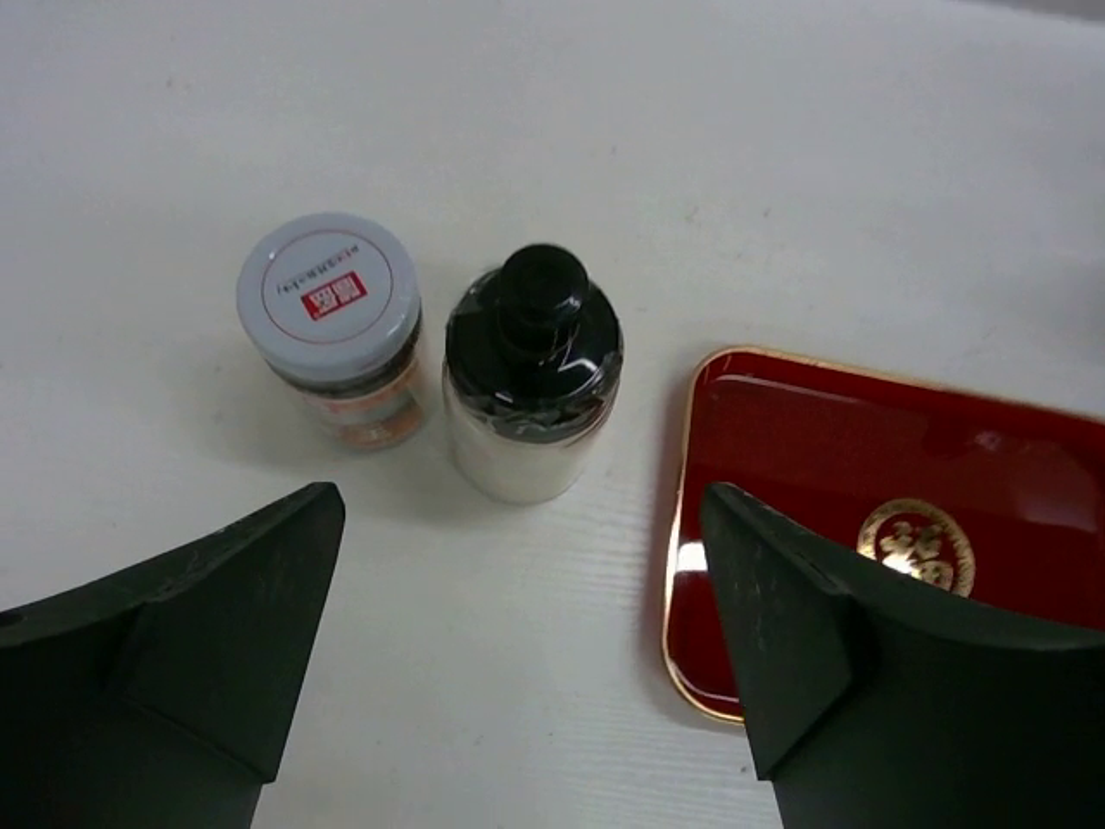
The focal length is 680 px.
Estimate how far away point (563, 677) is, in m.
0.286
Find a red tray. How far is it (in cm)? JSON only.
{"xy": [972, 493], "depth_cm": 32.6}
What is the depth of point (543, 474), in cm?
26.4
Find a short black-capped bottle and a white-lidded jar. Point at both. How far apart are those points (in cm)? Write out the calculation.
Short black-capped bottle: pixel (536, 332), depth ≈ 18.6 cm
White-lidded jar: pixel (328, 285), depth ≈ 23.1 cm
Offset across the image ≈ 7.5 cm
Depth offset = 23.1 - 18.6 = 4.5 cm
Straight-line distance = √(offset across the image² + depth offset²) = √(7.5² + 4.5²) = 8.7 cm
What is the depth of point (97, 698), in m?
0.070
